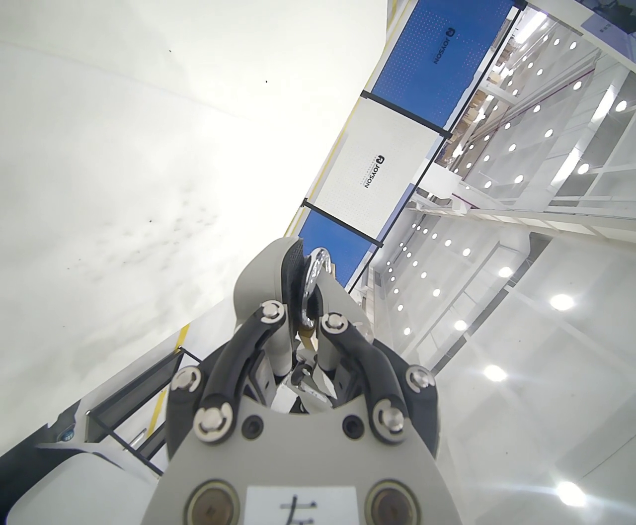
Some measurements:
How far do you reckon the spot at pixel (555, 246) is from the silver shackle at (316, 266) (feet)? Answer in a sentence. I'd say 20.2 feet.
What's the as-the-crow-flies distance from the spot at pixel (445, 103) to the spot at pixel (139, 265) (feet)? Tell me briefly. approx 9.8 feet
What is the direct line distance between the spot at pixel (462, 315) and the spot at pixel (404, 196) (feet)? Tell me briefly. Estimated: 14.2 feet.
Depth difference? the spot at pixel (555, 246) vs. the silver shackle at (316, 266). Answer in feet. Answer in a sentence. It's 13.3 feet farther away.
The spot at pixel (384, 203) is how far from the camera (feet)? Answer in a sentence. That's 8.8 feet.
Estimate how far from the lens the spot at pixel (139, 265) is. Answer in feet. Answer in a sentence. The camera is 0.7 feet from the spot at pixel (139, 265).
